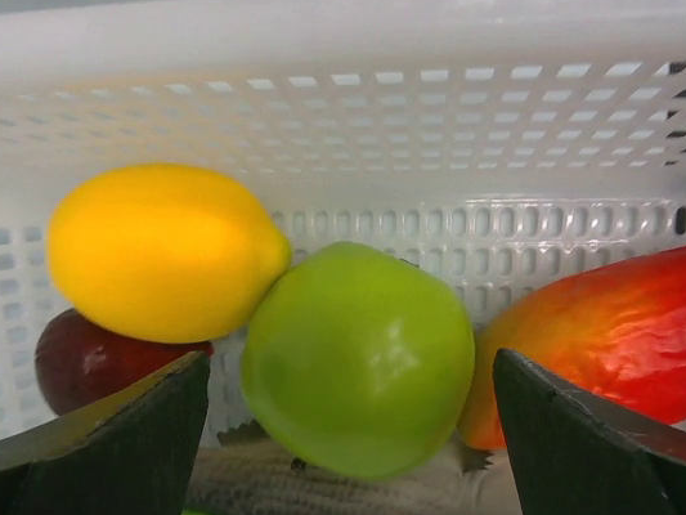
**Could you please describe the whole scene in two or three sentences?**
The photo looks into a white perforated plastic container holding several fruit-like objects. There is a yellow lemon-shaped one, a round green one in the middle, a dark red one at the left and a red-and-orange one at the right, with a brownish object below. Two dark gripper fingers reach in from the bottom corners.

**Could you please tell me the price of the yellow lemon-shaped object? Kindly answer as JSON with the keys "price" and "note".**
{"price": null, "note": "The price cannot be told from the photo."}

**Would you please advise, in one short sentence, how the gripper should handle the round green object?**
Please grip it gently on opposite sides, as its smooth, rounded surface could slip or bruise.

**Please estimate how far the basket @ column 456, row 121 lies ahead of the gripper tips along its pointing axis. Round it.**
5cm

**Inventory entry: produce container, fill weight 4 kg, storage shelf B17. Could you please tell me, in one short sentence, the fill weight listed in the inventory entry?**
The listed fill weight is 4 kg.

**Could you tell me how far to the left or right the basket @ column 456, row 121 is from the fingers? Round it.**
Right 3cm

